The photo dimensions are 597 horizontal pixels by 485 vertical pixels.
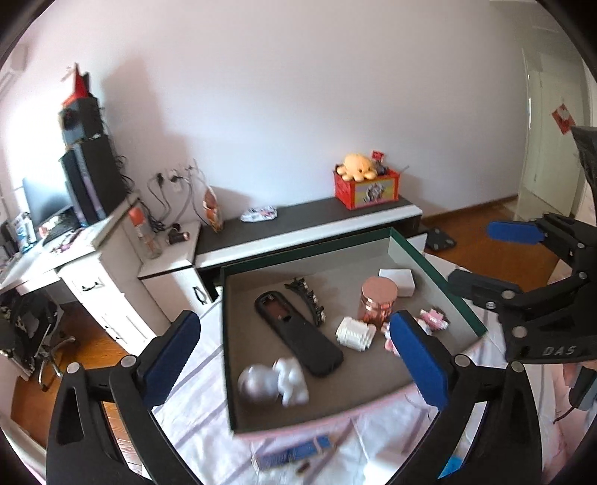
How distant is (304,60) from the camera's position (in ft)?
2.925

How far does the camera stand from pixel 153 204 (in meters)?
1.085

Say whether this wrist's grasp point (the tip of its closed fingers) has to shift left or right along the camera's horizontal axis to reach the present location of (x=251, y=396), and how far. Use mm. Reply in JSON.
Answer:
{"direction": "left", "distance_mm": 40}

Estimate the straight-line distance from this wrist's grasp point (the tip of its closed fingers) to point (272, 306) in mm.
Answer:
184

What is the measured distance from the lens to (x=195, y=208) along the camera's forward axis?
1174 millimetres

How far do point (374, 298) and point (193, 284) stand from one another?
92.7 cm

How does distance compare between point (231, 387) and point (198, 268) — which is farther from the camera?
point (198, 268)

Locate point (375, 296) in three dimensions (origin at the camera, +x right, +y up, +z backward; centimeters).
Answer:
(9.5, -5.8, -24.9)

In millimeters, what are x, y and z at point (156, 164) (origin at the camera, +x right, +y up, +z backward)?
(-718, 425, -997)

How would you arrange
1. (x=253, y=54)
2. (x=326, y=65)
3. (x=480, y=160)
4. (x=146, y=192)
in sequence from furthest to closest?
(x=480, y=160), (x=146, y=192), (x=326, y=65), (x=253, y=54)

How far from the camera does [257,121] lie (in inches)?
40.35

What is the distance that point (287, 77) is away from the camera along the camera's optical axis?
36.56 inches

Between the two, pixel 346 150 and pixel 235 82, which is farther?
pixel 346 150

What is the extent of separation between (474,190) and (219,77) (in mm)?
2218

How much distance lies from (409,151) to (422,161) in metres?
0.155

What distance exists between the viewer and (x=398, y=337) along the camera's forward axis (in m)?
0.095

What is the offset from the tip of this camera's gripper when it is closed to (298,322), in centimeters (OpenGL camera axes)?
(0.7, -6.2, -14.9)

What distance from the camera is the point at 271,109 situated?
3.296 feet

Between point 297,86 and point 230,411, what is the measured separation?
1250 mm

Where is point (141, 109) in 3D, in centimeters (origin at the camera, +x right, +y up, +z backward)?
(-76.1, 68.5, -81.7)

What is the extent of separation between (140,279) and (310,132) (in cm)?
113.4

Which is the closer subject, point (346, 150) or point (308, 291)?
point (308, 291)

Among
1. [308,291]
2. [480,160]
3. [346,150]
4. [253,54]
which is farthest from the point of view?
[480,160]

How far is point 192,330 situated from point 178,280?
0.988 metres

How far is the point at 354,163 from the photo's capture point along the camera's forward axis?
3.518ft

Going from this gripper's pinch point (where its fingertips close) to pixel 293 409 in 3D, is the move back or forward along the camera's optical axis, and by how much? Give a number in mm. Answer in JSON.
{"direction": "forward", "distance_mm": 67}

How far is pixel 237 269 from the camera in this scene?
0.328 metres
